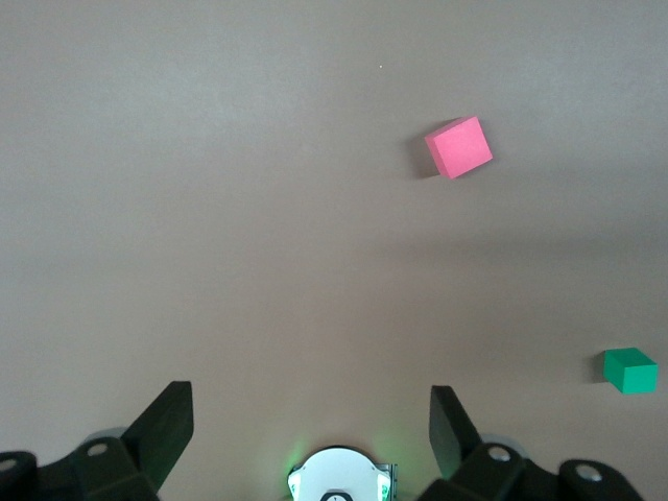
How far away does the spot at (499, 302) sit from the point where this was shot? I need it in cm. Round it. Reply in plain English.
The estimated depth of the spot at (499, 302) from the camera is 64 cm.
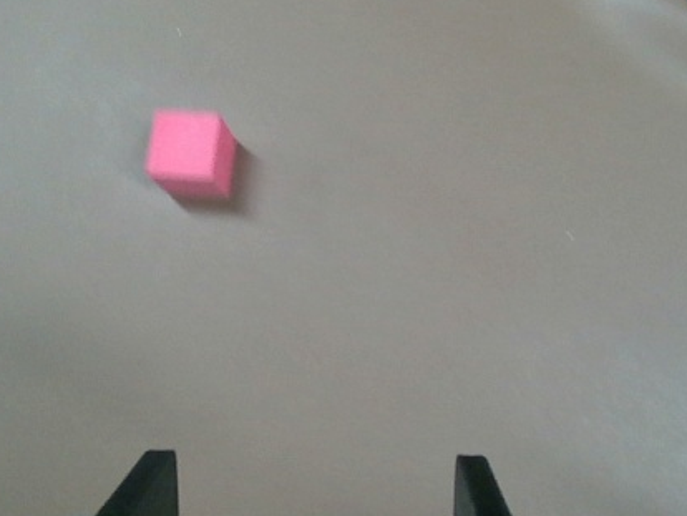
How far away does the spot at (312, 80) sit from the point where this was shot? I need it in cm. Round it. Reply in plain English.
The estimated depth of the spot at (312, 80) from the camera is 63 cm.
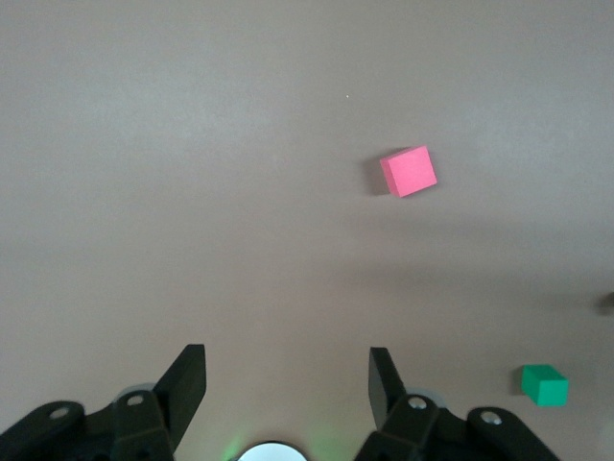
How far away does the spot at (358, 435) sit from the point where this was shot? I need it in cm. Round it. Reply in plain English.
The estimated depth of the spot at (358, 435) from the camera is 70 cm.
